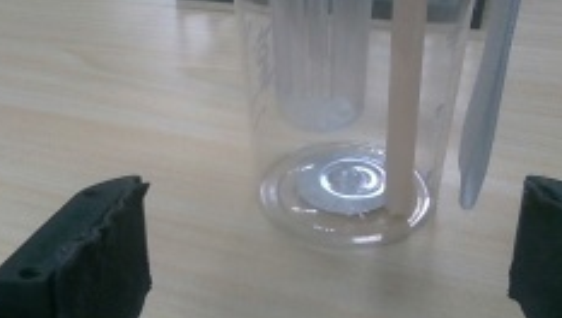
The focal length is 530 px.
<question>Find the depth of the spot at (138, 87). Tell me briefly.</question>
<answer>29.5 centimetres, roughly.</answer>
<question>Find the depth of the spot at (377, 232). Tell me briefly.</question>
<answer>18.3 centimetres, roughly.</answer>
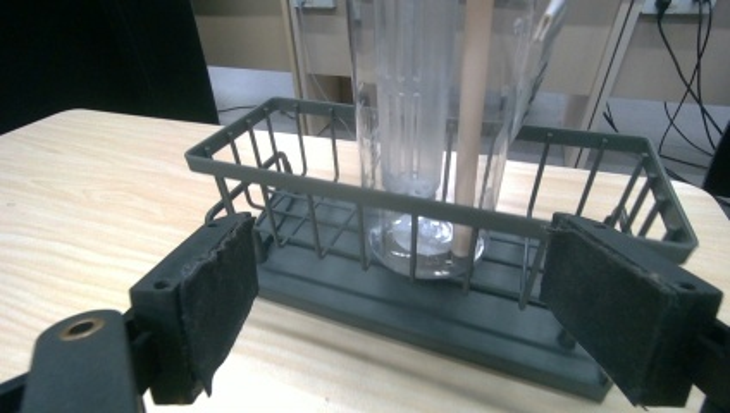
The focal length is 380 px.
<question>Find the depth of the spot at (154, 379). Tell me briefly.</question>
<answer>6.7 centimetres, roughly.</answer>
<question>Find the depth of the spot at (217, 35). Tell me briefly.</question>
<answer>168.2 centimetres, roughly.</answer>
